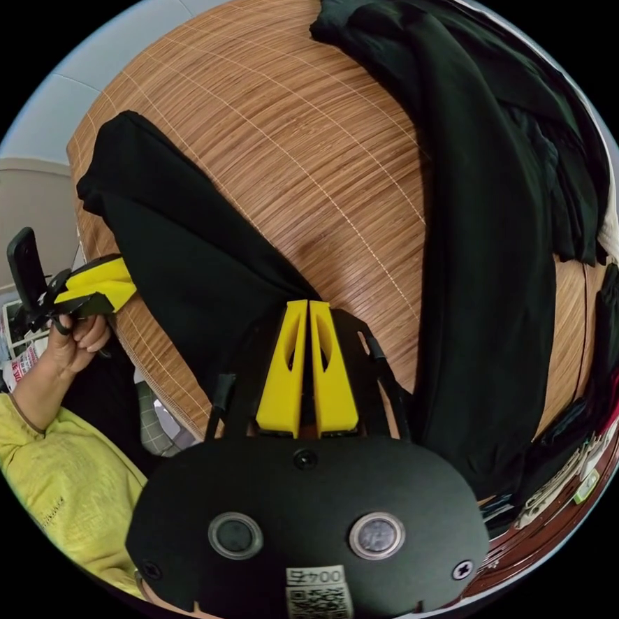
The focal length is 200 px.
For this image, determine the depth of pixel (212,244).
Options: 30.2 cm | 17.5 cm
17.5 cm
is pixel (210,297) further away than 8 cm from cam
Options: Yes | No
Yes
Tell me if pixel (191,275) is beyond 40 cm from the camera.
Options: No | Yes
No
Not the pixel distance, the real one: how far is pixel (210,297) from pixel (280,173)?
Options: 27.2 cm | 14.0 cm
14.0 cm
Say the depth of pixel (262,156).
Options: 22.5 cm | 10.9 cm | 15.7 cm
15.7 cm
